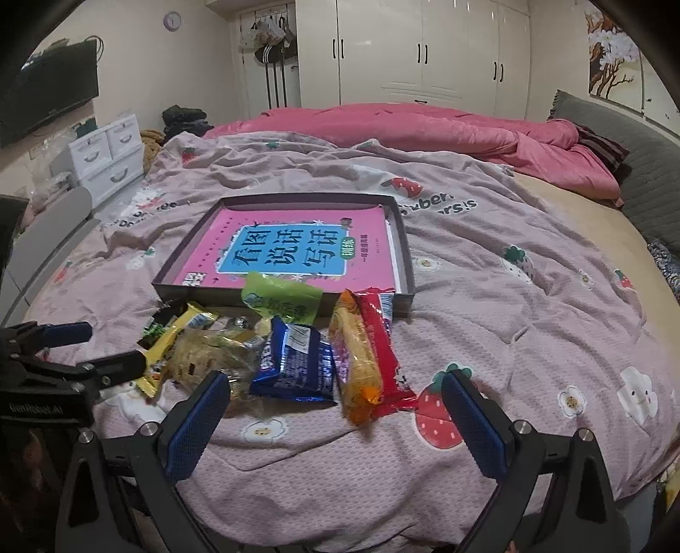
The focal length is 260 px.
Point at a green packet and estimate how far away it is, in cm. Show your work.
Position in the image: (272, 296)
Edges: (242, 291), (318, 308)
Span in pixels = √((318 − 242)² + (308 − 291)²) = 78 px
Actual span ≈ 7.7 cm
Depth = focal length × actual span ÷ span in pixels = 260 × 7.7 ÷ 78 = 25.7 cm
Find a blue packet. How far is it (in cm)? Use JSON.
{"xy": [296, 363], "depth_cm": 19.2}
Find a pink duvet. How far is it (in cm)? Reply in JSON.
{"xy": [483, 135], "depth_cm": 68.3}
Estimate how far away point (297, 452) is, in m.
0.167
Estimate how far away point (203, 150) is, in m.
0.617
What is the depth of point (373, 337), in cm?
20.2
